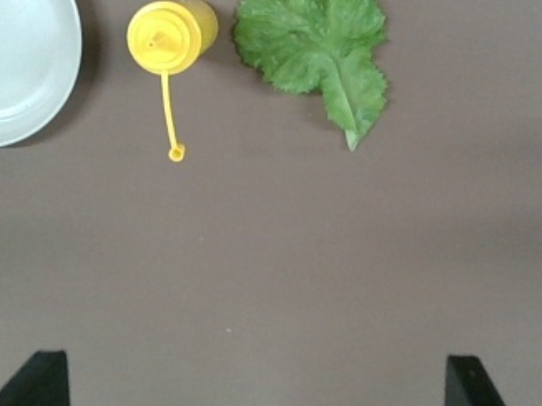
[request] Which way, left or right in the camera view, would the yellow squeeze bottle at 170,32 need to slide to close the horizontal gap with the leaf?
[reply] Right
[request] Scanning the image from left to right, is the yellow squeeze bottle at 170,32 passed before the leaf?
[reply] Yes
